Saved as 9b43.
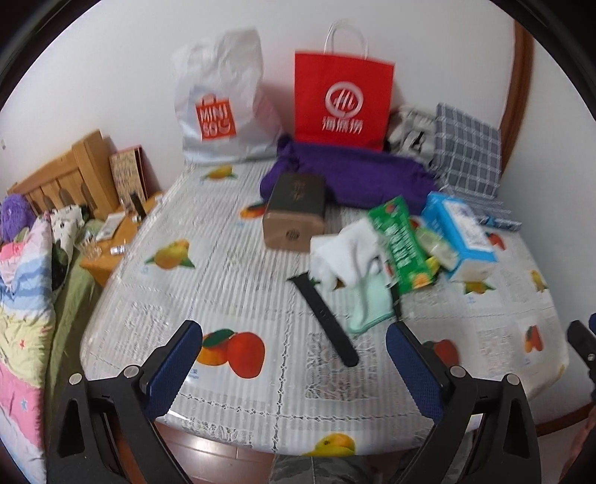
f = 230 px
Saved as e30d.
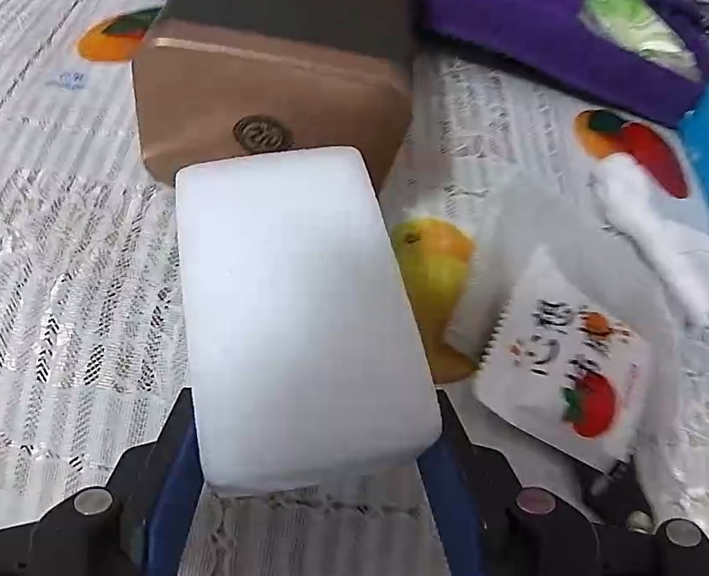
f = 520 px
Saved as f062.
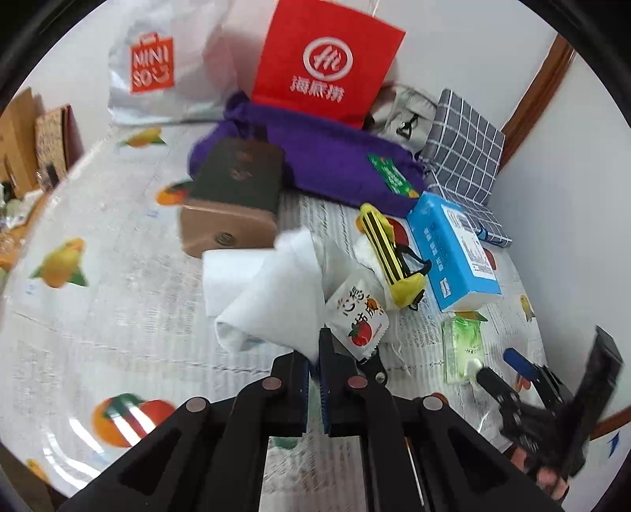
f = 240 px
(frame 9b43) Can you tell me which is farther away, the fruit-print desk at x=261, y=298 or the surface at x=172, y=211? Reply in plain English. Comparing the surface at x=172, y=211 and the fruit-print desk at x=261, y=298, the more distant object is the surface at x=172, y=211.
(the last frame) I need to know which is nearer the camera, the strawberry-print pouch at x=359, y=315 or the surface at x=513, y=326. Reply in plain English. In the depth comparison of the strawberry-print pouch at x=359, y=315 and the surface at x=513, y=326, the closer one is the strawberry-print pouch at x=359, y=315.
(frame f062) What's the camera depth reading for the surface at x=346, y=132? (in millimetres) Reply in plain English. The estimated depth of the surface at x=346, y=132 from the camera is 411 mm.
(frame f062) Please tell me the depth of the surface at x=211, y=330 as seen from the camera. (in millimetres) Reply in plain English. Along the camera's viewing axis, the surface at x=211, y=330 is 178 mm out.
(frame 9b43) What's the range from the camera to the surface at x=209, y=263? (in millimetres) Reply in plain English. The distance between the lens and the surface at x=209, y=263 is 314 mm.
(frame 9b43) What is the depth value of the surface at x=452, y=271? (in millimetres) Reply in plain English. The estimated depth of the surface at x=452, y=271 from the camera is 290 mm.
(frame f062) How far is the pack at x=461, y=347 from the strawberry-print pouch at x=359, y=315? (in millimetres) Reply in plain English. A string stretched from the pack at x=461, y=347 to the strawberry-print pouch at x=359, y=315 would measure 142 mm.
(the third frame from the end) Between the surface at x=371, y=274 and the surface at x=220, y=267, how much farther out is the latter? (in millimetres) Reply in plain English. Subtracting the depth of the surface at x=371, y=274 from that of the surface at x=220, y=267 gives 53 mm.
